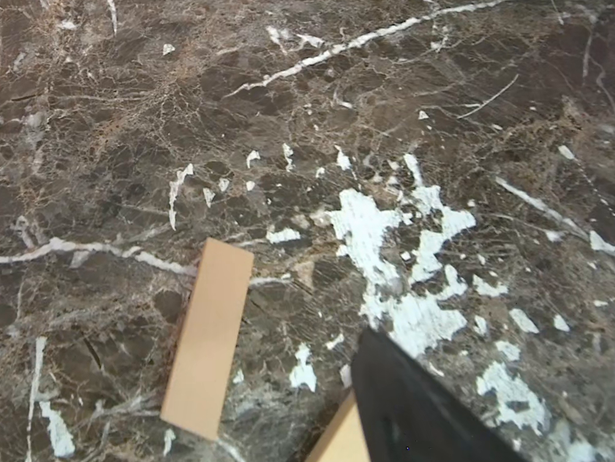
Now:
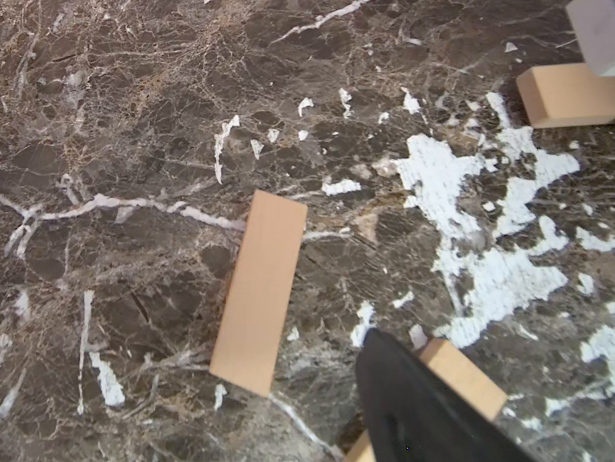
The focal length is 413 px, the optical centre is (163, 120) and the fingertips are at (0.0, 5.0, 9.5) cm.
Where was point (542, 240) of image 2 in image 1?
[447, 287]
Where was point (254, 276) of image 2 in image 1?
[204, 320]
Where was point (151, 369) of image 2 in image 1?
[102, 417]
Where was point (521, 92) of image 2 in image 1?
[431, 155]
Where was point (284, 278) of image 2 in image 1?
[232, 322]
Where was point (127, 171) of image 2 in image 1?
[84, 215]
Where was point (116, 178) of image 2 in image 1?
[73, 221]
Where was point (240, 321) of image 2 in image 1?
[191, 364]
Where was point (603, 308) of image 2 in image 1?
[493, 346]
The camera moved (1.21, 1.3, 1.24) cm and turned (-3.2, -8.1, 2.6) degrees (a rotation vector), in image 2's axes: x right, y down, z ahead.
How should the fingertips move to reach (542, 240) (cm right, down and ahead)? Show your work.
In image 1: (447, 287)
Lens distortion: small, but non-square pixels can throw off triangulation
Depth by eye ≈ 20.7 cm
Right of the camera ≈ 19.1 cm
Down from the camera ≈ 5.6 cm
Offset = (right, down, depth) - fingertips = (19.1, 5.6, 20.7) - (0.0, 5.0, 9.5) = (19.1, 0.6, 11.2) cm
Between the fingers? no
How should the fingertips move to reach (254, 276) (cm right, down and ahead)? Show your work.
In image 1: (204, 320)
Lens distortion: small, but non-square pixels can throw off triangulation
Depth by eye ≈ 20.9 cm
Right of the camera ≈ 4.6 cm
Down from the camera ≈ 7.4 cm
Offset = (right, down, depth) - fingertips = (4.6, 7.4, 20.9) - (0.0, 5.0, 9.5) = (4.6, 2.4, 11.4) cm
Between the fingers? no
